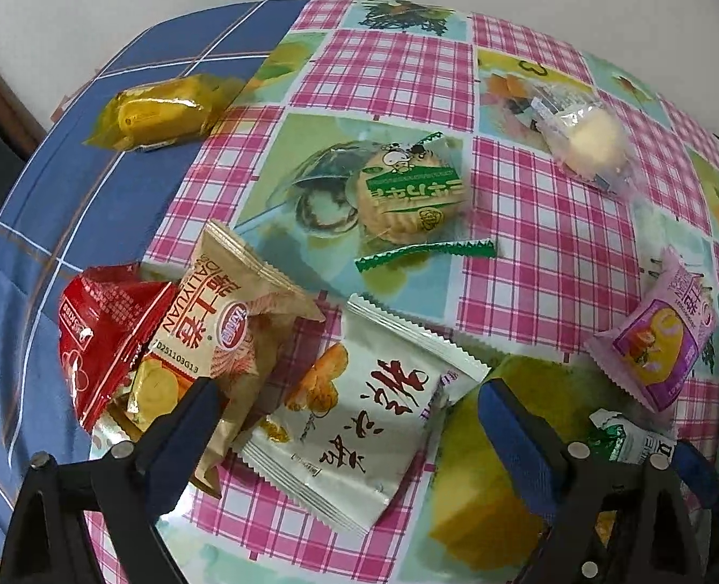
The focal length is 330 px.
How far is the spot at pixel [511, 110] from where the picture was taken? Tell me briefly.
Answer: 190 millimeters, roughly.
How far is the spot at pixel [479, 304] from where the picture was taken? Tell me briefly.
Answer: 149 millimeters, roughly.
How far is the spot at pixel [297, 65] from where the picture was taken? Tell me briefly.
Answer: 213 millimeters, roughly.
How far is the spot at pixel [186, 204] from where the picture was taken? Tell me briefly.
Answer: 173 millimeters, roughly.
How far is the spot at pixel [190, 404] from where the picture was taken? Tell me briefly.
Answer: 84 millimeters, roughly.
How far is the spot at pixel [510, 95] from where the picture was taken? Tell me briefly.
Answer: 195 millimeters, roughly.
